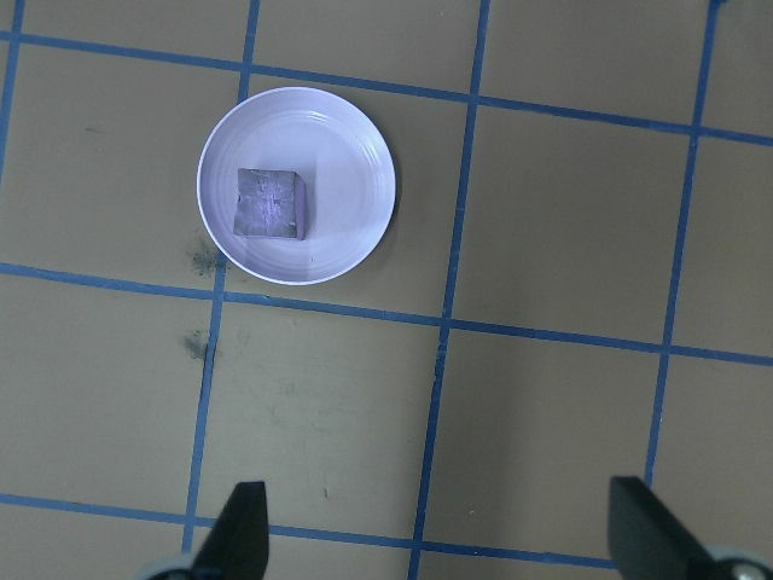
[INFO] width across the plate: 198 mm
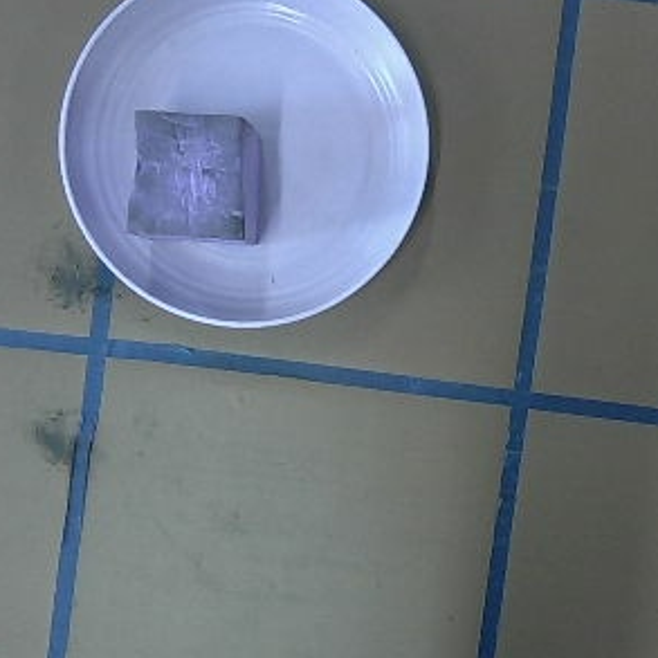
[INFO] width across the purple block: 63 mm
